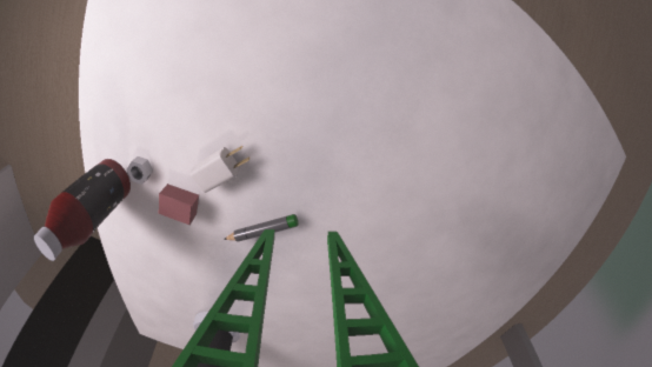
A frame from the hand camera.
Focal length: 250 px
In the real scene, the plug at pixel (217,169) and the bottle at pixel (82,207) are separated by 0.145 m, point to point.
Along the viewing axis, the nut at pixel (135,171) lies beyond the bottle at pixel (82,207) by 0.067 m.
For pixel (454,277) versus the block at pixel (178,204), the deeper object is pixel (454,277).
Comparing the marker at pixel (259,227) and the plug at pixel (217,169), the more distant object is the marker.
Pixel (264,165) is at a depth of 0.239 m.
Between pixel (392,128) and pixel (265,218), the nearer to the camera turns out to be pixel (392,128).
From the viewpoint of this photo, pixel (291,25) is 0.179 m away.
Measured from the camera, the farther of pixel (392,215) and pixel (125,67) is pixel (392,215).
